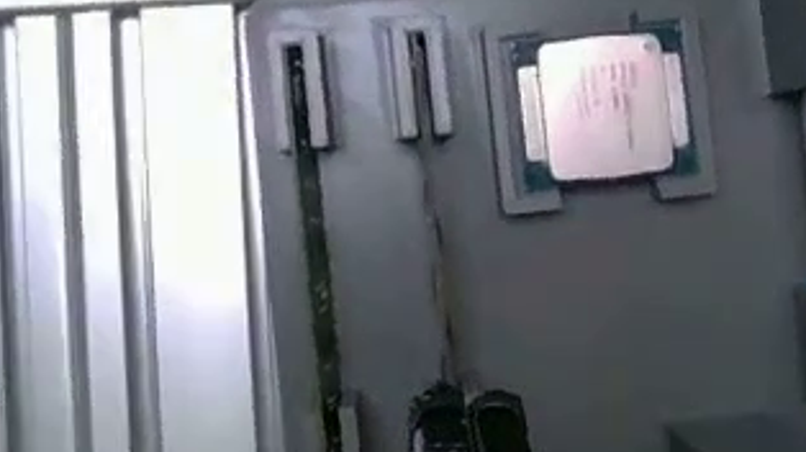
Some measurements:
In reality, the square silver processor chip at (607, 93) is four centimetres wide.
